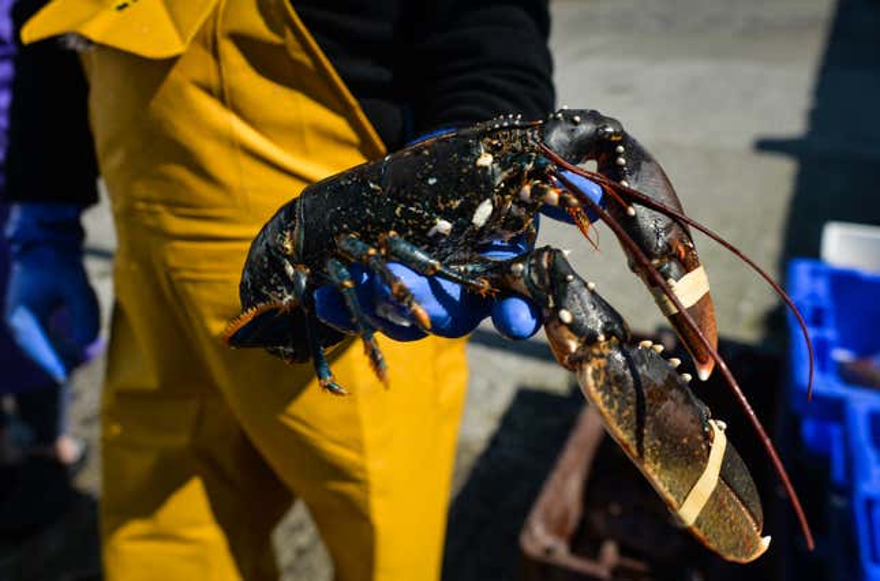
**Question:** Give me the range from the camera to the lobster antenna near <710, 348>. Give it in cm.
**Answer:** Roughly 35.7 centimeters

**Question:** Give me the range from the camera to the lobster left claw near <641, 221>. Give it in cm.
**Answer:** Roughly 42.2 centimeters

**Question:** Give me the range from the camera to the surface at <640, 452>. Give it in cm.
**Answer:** Roughly 36.6 centimeters

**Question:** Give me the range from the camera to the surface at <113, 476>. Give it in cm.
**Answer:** Roughly 55.8 centimeters

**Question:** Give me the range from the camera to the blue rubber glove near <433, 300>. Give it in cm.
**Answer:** Roughly 40.9 centimeters

